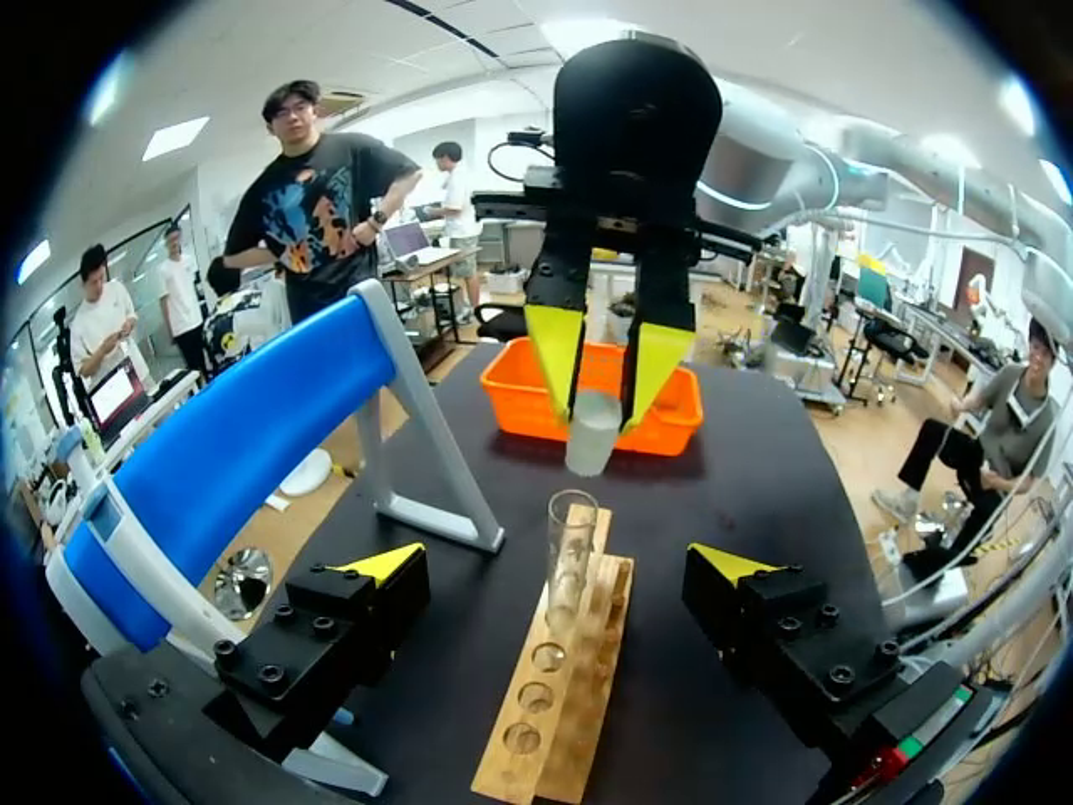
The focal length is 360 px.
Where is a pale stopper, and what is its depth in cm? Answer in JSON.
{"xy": [590, 435], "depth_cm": 11.7}
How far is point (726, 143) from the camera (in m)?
0.172
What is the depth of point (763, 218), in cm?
23.1
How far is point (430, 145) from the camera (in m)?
4.120
